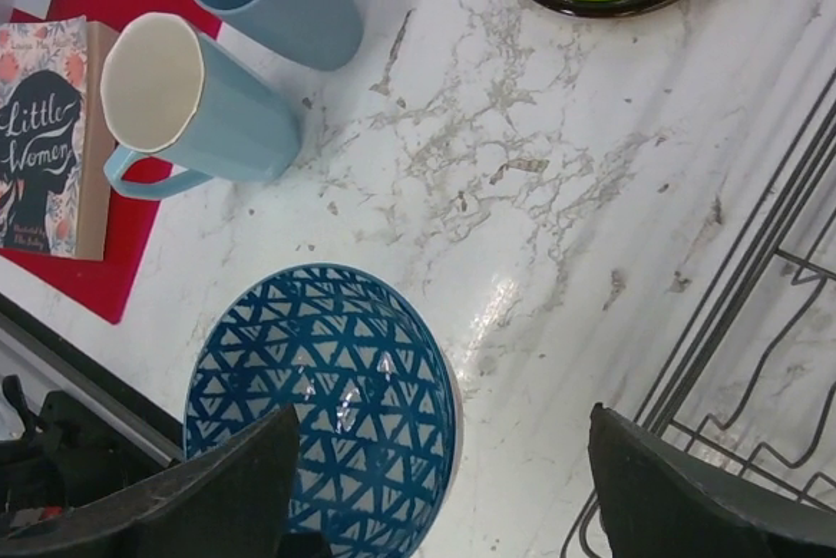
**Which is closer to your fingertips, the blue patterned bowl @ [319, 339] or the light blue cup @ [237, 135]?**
The nearer one: the blue patterned bowl.

